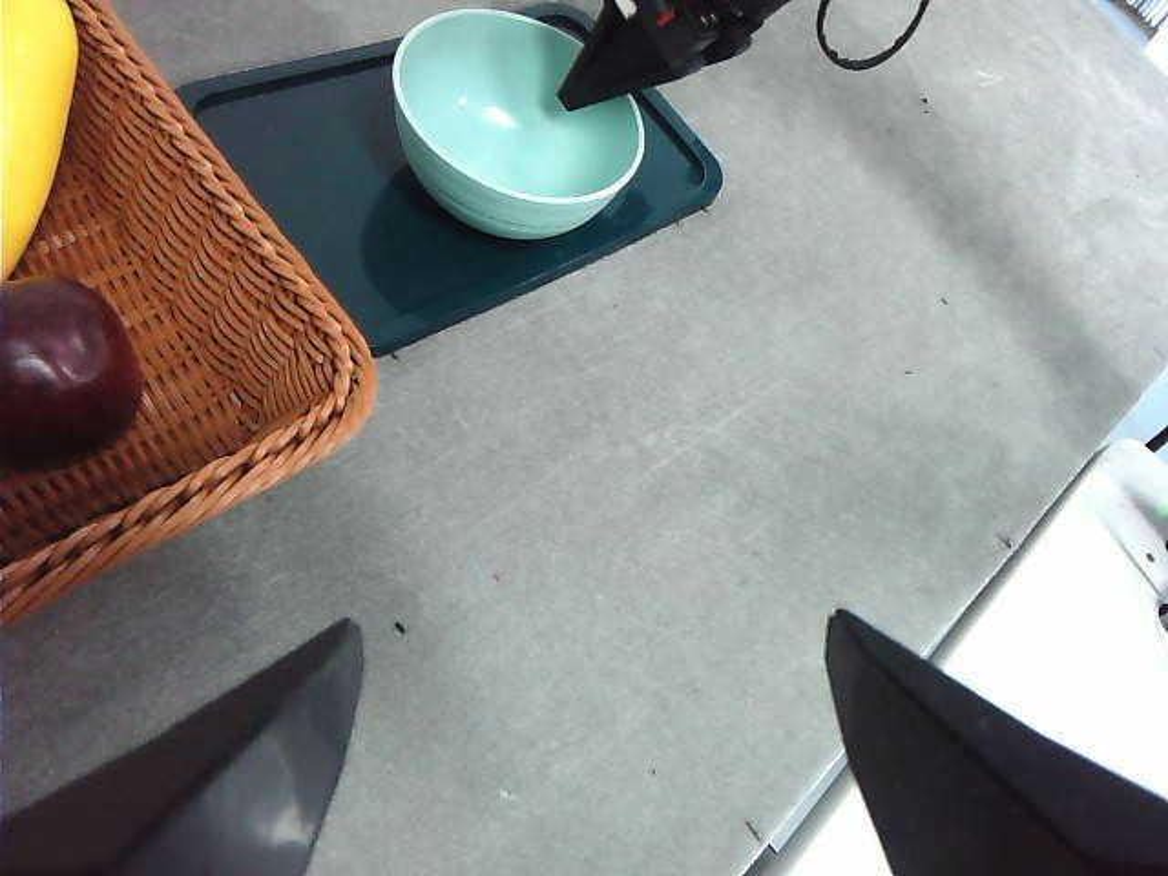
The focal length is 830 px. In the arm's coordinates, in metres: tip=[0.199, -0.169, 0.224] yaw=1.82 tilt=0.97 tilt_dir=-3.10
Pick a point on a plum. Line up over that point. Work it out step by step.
Plum: pixel (64, 371)
Spot straight below the gripper: (430, 837)
Offset right in the image ≈ -0.133 m
Offset up in the image ≈ 0.114 m
Image right, in the arm's axes = (cos(yaw), sin(yaw)) = (cos(1.82), sin(1.82)) = (-0.247, 0.969)
Image up, in the arm's axes = (-sin(yaw), cos(yaw)) = (-0.969, -0.247)
Move = offset right * image right + offset up * image up = -0.133 * (-0.247, 0.969) + 0.114 * (-0.969, -0.247) = (-0.078, -0.157) m
New position = tip + move = (0.199, -0.169) + (-0.078, -0.157) = (0.121, -0.326) m
Length of the move = sqrt((-0.078)^2 + (-0.157)^2) = 0.175 m
Lined up before the move (within 0.02 m)? 0.175 >= 0.02, so no
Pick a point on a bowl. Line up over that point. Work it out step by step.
Bowl: pixel (511, 119)
Spot straight below the gripper: (430, 837)
Offset right in the image ≈ 0.001 m
Offset up in the image ≈ 0.346 m
Image right, in the arm's axes = (cos(yaw), sin(yaw)) = (cos(1.82), sin(1.82)) = (-0.247, 0.969)
Image up, in the arm's axes = (-sin(yaw), cos(yaw)) = (-0.969, -0.247)
Move = offset right * image right + offset up * image up = 0.001 * (-0.247, 0.969) + 0.346 * (-0.969, -0.247) = (-0.336, -0.084) m
New position = tip + move = (0.199, -0.169) + (-0.336, -0.084) = (-0.137, -0.253) m
Length of the move = sqrt((-0.336)^2 + (-0.084)^2) = 0.346 m
Lined up before the move (within 0.02 m)? 0.346 >= 0.02, so no
